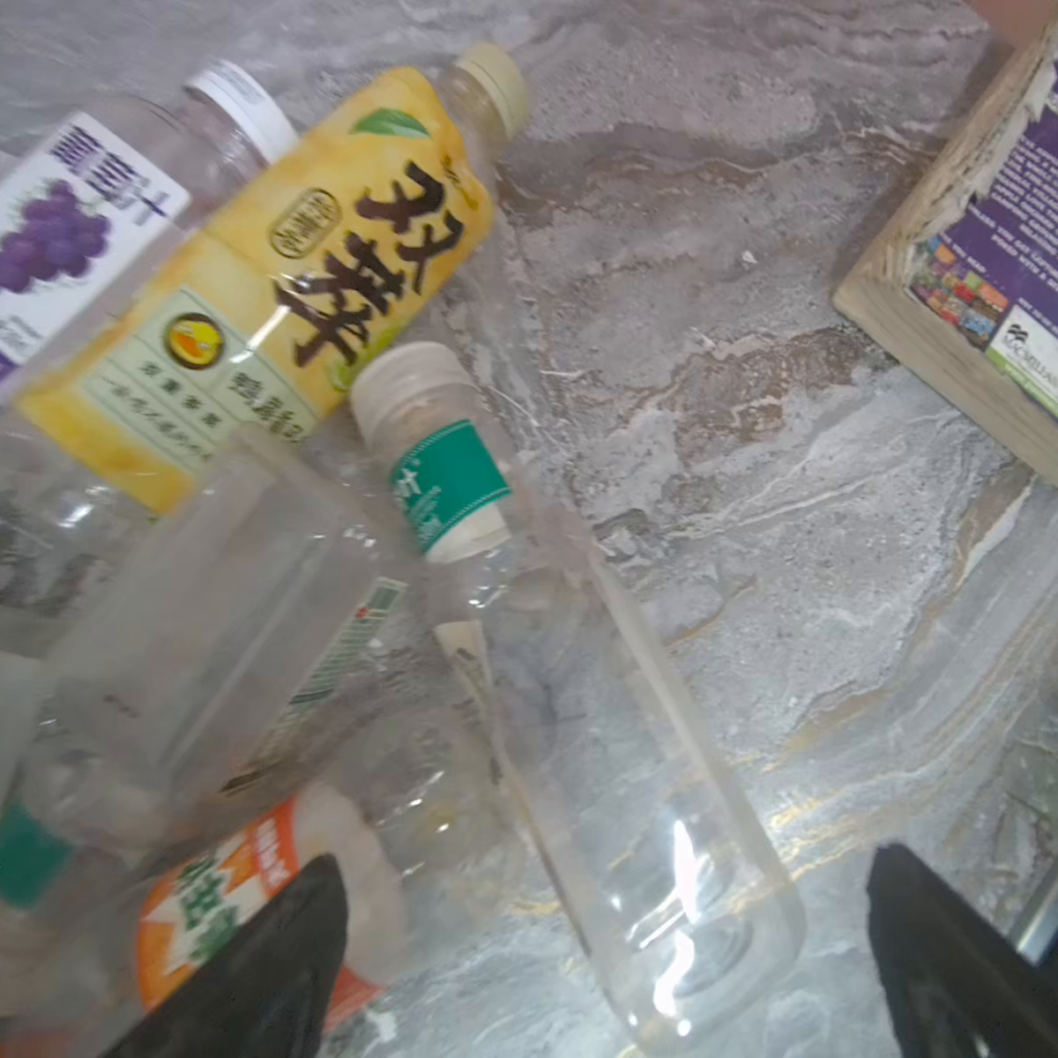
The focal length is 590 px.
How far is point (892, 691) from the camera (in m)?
0.232
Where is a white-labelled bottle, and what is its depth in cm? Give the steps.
Pixel: (674, 887)
Opposite edges: (383, 355), (738, 1010)
Size in pixels = sqrt((738 - 383)^2 + (1010 - 355)^2) = 745 px
Real size ≈ 20.6 cm
Depth = focal length * real size / size in pixels = 590 * 20.6 / 745 = 16.3 cm
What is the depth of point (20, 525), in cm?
21.4
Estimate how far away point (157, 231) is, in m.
0.198
